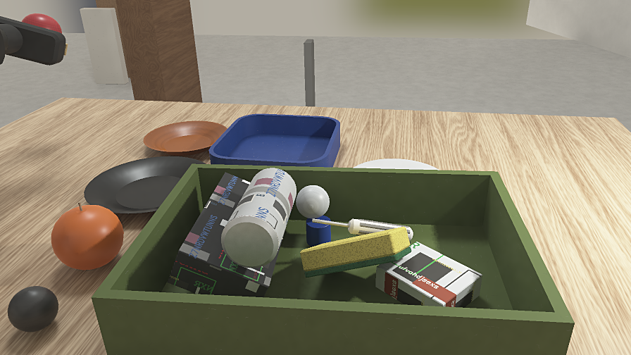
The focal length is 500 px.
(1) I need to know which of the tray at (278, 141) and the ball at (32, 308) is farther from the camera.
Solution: The tray
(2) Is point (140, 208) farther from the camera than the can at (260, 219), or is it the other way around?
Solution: Point (140, 208)
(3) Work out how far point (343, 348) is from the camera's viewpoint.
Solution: 411mm
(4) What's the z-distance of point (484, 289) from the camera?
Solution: 524mm
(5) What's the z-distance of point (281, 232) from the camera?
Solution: 468mm
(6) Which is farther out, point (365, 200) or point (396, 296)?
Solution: Point (365, 200)
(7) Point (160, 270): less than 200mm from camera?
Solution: No
